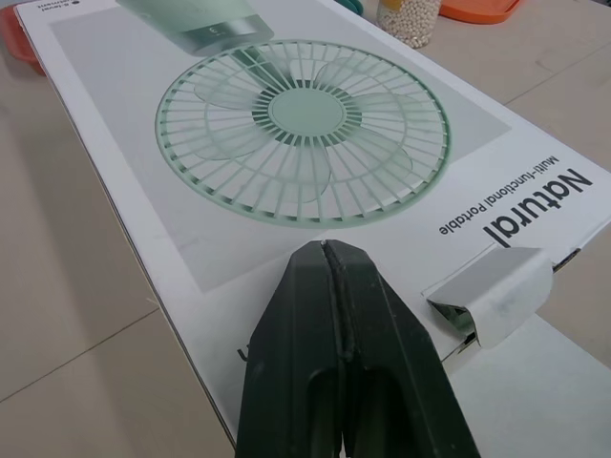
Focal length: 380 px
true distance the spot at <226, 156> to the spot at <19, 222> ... 180 millimetres
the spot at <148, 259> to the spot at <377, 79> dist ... 121 millimetres
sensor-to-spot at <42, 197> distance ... 241 millimetres
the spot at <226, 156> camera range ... 128 millimetres
